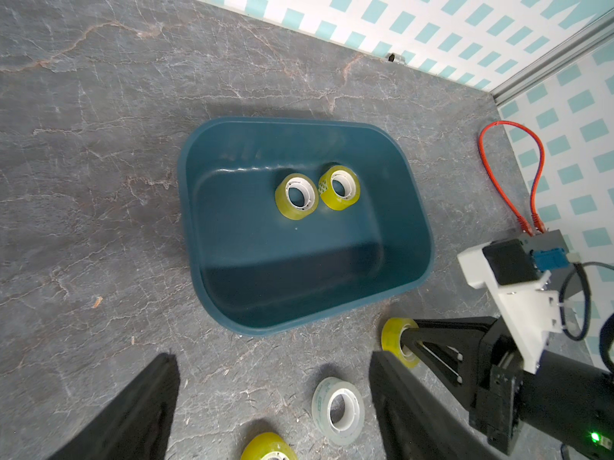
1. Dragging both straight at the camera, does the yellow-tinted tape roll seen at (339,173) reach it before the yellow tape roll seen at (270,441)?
no
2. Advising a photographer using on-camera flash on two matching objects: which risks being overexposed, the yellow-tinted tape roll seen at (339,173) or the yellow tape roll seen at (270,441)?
the yellow tape roll
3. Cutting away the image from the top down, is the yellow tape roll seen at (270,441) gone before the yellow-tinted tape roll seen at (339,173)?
no
